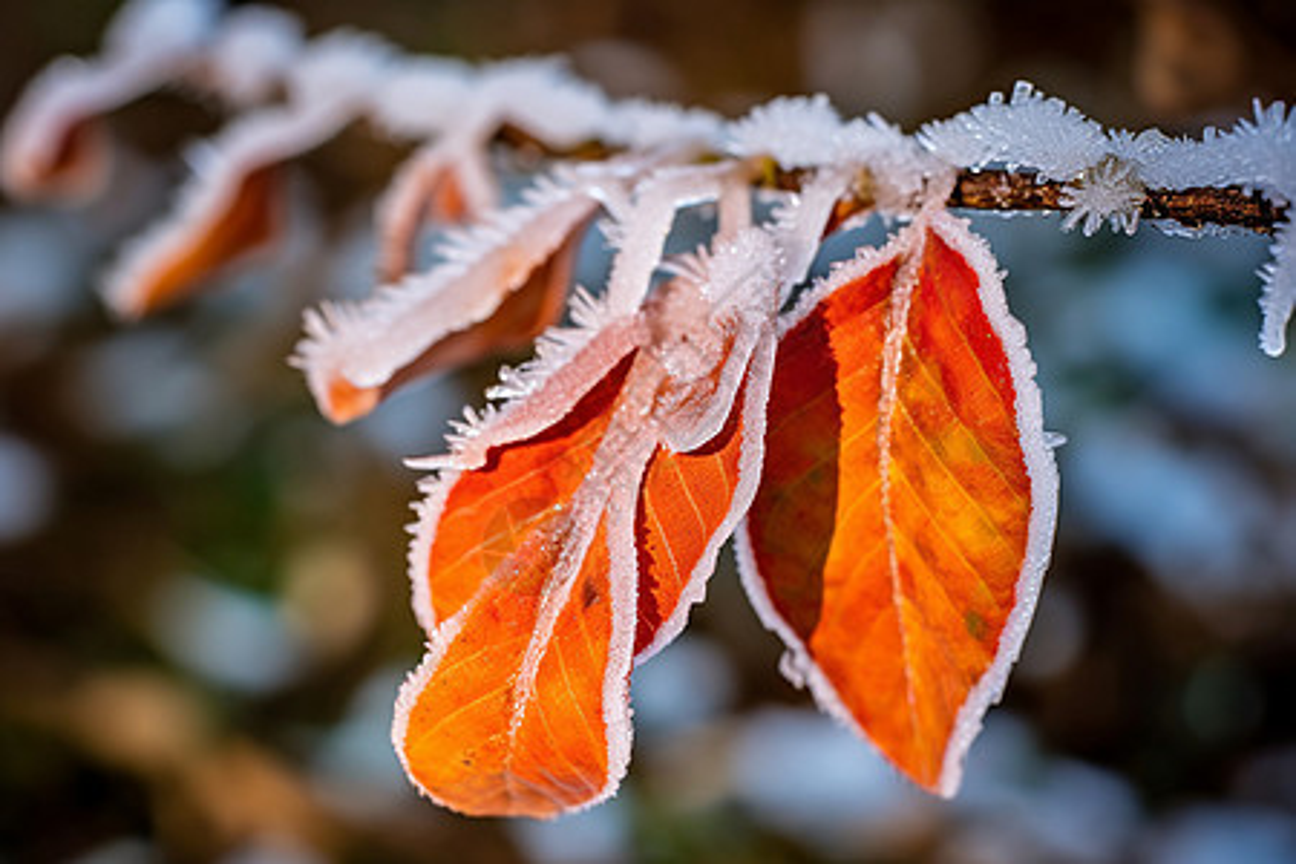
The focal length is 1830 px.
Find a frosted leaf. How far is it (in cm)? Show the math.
Location: (447, 289)
Opposite edges: (309, 381), (614, 180)
Apparent span = √((614 - 309)² + (381 - 180)²) = 365 px
Actual span ≈ 3.7 cm
Depth = focal length × actual span / apparent span = 1830 × 3.7 / 365 = 18.6 cm
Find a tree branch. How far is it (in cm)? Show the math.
Location: (992, 191)
Opposite edges: (496, 139), (1285, 214)
Apparent span = √((1285 - 496)² + (214 - 139)²) = 793 px
Actual span ≈ 6.9 cm
Depth = focal length × actual span / apparent span = 1830 × 6.9 / 793 = 15.9 cm
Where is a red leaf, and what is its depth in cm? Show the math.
Location: (902, 496)
Opposite edges: (902, 767), (920, 220)
Apparent span = √((920 - 902)² + (767 - 220)²) = 547 px
Actual span ≈ 5.0 cm
Depth = focal length × actual span / apparent span = 1830 × 5.0 / 547 = 16.7 cm
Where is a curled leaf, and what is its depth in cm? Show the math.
Location: (580, 545)
Opposite edges: (447, 804), (753, 234)
Apparent span = √((753 - 447)² + (804 - 234)²) = 647 px
Actual span ≈ 5.8 cm
Depth = focal length × actual span / apparent span = 1830 × 5.8 / 647 = 16.4 cm
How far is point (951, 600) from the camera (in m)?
0.17
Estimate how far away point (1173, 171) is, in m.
0.16
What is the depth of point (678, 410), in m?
0.16
